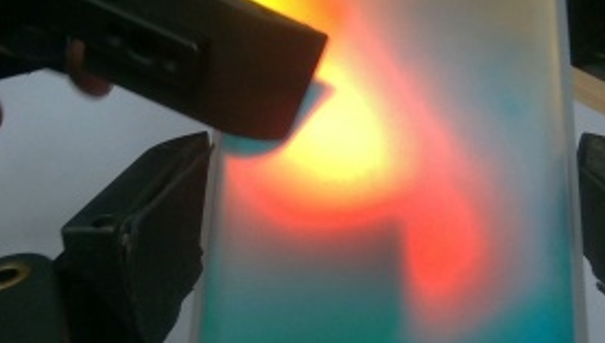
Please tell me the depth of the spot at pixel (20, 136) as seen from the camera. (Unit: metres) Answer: 0.346 metres.
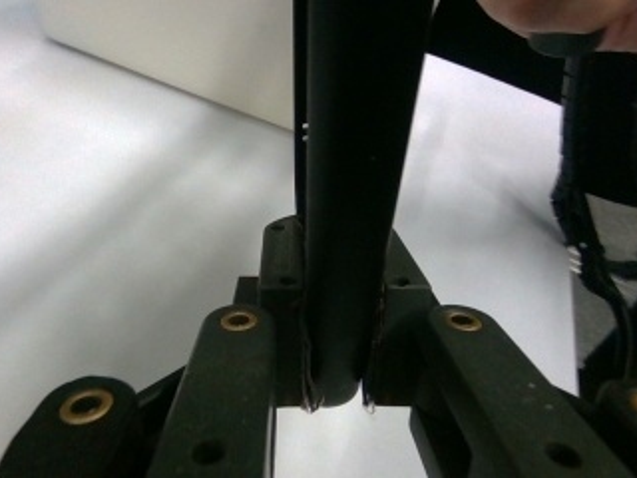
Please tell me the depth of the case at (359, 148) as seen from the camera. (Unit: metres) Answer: 0.056 metres.
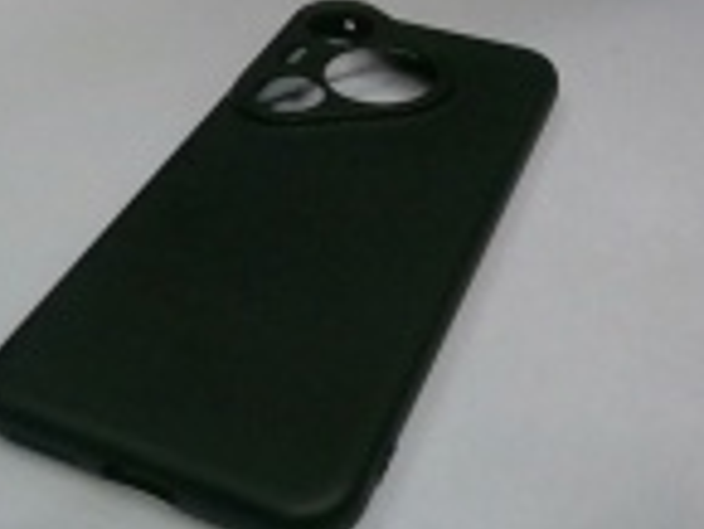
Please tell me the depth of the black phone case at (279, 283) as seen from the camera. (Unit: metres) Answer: 0.215 metres.
